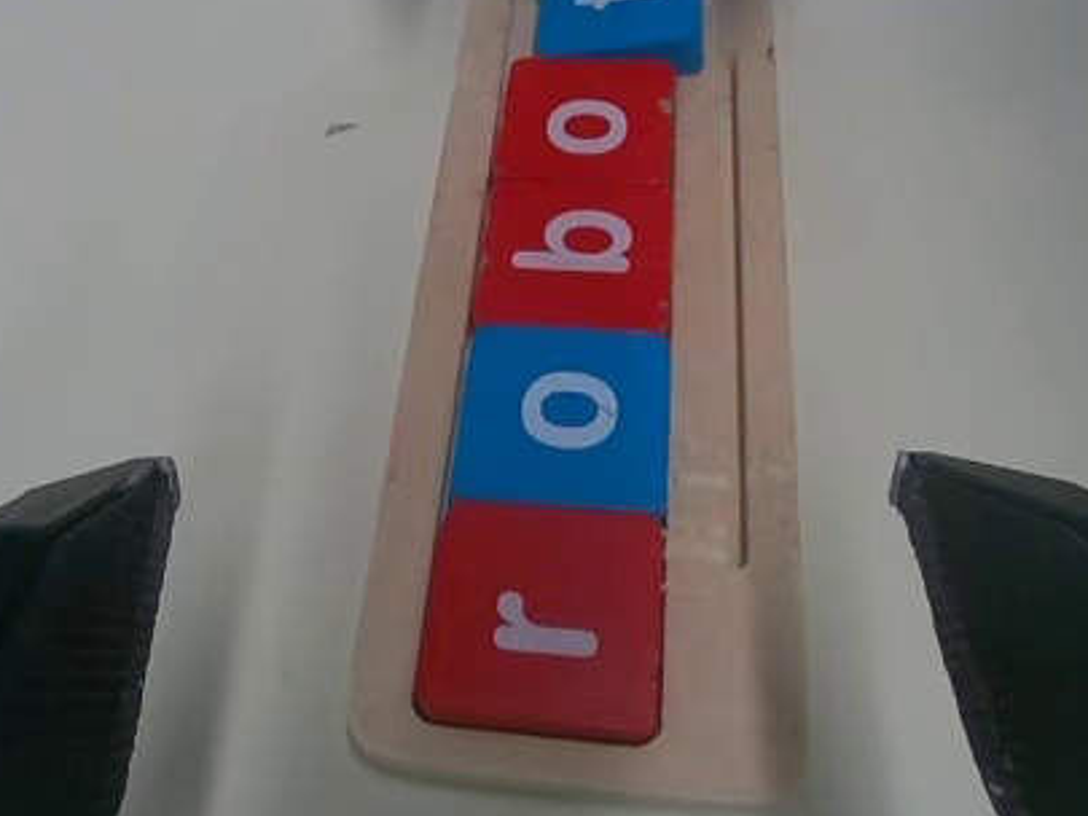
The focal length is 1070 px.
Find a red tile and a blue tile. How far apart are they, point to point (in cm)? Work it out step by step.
Red tile: pixel (541, 645), depth ≈ 14.0 cm
Blue tile: pixel (565, 412), depth ≈ 15.9 cm
Gap across the image ≈ 3.1 cm
Depth gap = 15.9 − 14.0 = 1.9 cm
Total distance = √(gap across the image² + depth gap²) = √(3.1² + 1.9²) = 3.6 cm
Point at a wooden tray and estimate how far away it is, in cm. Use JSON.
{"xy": [732, 742], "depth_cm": 13.6}
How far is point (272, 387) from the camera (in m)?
0.179
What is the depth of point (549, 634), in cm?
14.1
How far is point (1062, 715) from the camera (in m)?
0.078
